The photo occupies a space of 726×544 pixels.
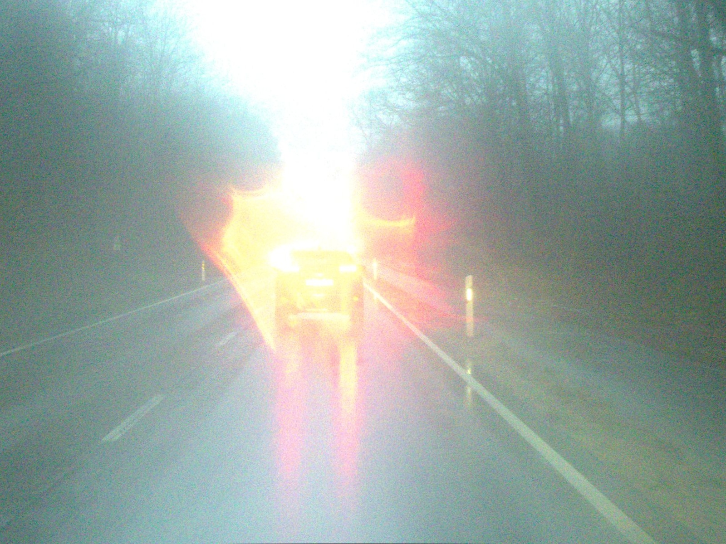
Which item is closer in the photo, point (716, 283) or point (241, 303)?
point (241, 303)

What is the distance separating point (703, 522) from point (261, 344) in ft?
68.3

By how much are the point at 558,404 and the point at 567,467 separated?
470 centimetres

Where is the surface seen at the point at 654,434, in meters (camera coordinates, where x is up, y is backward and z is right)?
(-1.41, -13.57, 2.53)

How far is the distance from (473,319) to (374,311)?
10.4ft

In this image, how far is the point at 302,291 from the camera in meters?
29.5

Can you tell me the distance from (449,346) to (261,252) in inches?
260

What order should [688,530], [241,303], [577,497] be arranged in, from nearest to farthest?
[688,530], [577,497], [241,303]

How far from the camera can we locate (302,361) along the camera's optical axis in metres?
29.3

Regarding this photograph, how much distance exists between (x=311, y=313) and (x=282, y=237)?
1.54 m

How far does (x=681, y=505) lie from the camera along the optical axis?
9497 millimetres

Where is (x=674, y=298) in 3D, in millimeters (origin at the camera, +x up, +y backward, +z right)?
(-682, -40538, 8099)

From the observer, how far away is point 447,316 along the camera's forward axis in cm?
2705

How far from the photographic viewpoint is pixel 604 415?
590 inches

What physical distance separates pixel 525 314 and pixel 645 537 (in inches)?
731

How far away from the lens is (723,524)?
29.1 feet

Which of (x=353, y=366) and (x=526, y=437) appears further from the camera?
(x=353, y=366)

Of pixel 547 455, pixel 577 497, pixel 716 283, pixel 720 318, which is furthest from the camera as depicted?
pixel 716 283

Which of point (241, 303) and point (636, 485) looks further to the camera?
point (241, 303)

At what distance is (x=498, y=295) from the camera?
88.4 ft

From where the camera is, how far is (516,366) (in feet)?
67.4

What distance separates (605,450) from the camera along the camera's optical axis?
39.5ft

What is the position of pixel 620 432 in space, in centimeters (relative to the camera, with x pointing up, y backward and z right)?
(-140, -1362, 226)
